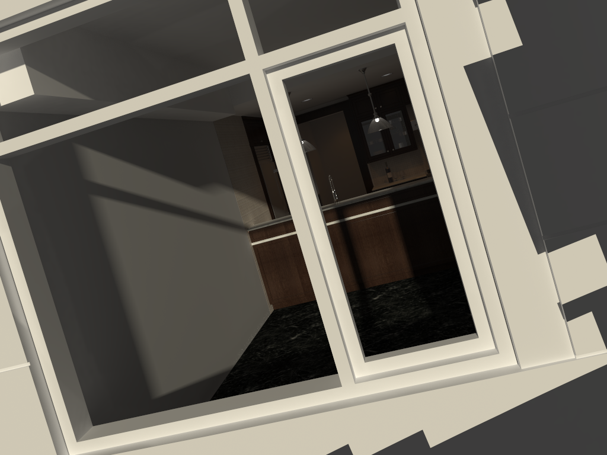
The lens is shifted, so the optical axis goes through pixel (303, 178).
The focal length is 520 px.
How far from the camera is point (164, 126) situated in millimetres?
5051

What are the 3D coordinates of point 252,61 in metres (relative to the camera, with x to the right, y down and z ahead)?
(-0.24, -0.54, 2.42)

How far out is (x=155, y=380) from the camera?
3.74m

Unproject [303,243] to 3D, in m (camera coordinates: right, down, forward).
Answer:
(0.00, 0.31, 2.45)

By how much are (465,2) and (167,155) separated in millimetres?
3405

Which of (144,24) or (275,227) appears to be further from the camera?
(275,227)

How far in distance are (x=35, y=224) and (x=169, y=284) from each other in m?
1.49

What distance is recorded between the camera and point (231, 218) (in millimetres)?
6104

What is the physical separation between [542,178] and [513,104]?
33 cm

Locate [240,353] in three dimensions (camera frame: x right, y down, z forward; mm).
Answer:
(-634, 1786, 5309)

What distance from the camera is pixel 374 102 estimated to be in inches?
358

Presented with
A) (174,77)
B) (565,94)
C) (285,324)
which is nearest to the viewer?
(565,94)

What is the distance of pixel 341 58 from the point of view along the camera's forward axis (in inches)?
95.1

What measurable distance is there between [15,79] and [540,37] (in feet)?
8.71

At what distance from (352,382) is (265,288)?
13.7ft

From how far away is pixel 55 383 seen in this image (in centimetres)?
273

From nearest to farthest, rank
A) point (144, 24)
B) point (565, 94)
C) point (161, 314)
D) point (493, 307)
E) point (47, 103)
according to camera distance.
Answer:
point (565, 94)
point (493, 307)
point (47, 103)
point (144, 24)
point (161, 314)

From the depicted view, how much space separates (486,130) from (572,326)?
2.99ft

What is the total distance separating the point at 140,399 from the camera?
139 inches

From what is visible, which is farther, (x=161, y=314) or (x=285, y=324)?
(x=285, y=324)

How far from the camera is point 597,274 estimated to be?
2.19 m

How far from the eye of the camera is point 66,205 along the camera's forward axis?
333cm

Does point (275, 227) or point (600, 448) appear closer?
point (600, 448)
